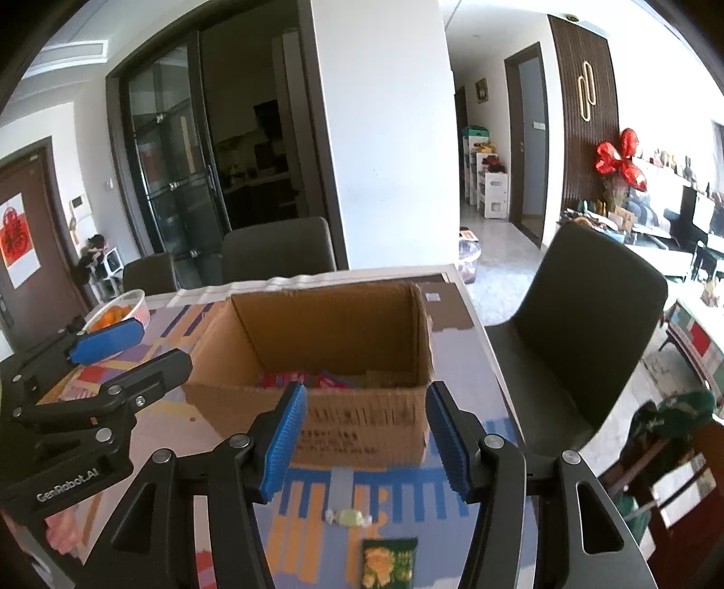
depth check: the spot at pixel (283, 123) beyond the spot at pixel (162, 406)?
Yes.
What's the additional depth of the spot at pixel (486, 211) compared with the spot at pixel (356, 169)? Answer in feet. Round it.
6 ft.
If I drew a straight line from the spot at pixel (356, 169) to the spot at pixel (283, 123), how long would it be? Answer in feet. Round it.
2 ft.
Distance of the spot at pixel (376, 205) from the lens? Answer in feet. Round it.
4 ft.
Given the spot at pixel (599, 398) and the spot at pixel (388, 551), return the one farther from the camera.
The spot at pixel (599, 398).
distance from the spot at pixel (376, 205) to the spot at pixel (599, 398)? Answer in feet. Round it.
4 ft.
Measure the straight-line distance from the spot at pixel (486, 211) to the spot at pixel (162, 406). Answer in feet. Round it.
12 ft.
